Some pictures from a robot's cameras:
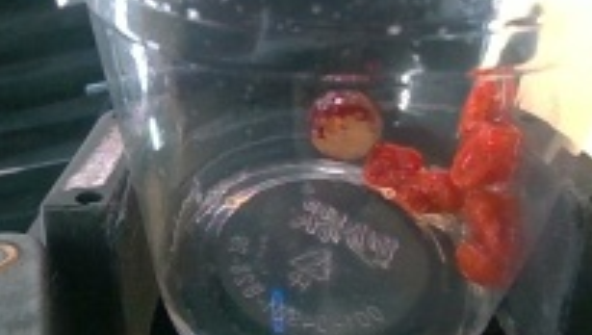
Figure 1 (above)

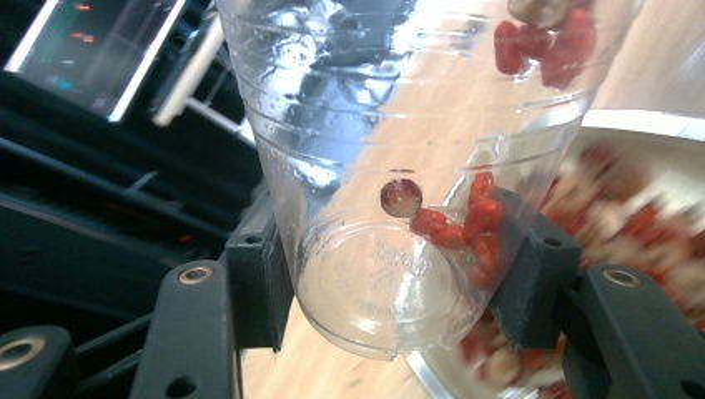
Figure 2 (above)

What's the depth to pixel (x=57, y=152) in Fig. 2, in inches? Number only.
59.6
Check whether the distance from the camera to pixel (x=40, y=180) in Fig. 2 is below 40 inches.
no
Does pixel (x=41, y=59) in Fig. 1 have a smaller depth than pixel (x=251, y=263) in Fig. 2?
no
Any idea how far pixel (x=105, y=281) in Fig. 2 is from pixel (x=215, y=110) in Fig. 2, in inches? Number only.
38.9
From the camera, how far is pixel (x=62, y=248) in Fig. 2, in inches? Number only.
42.3
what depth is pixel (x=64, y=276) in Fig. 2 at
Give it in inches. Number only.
42.8
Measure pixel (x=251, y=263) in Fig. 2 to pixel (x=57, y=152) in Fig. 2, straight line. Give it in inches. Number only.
75.0
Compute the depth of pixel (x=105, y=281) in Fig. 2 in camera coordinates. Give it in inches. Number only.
45.1
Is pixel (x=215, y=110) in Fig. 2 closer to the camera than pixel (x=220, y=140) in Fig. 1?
no
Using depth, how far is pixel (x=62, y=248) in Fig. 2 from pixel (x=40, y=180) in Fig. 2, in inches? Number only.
15.0
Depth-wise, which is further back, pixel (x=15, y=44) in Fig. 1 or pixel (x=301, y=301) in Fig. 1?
pixel (x=15, y=44) in Fig. 1
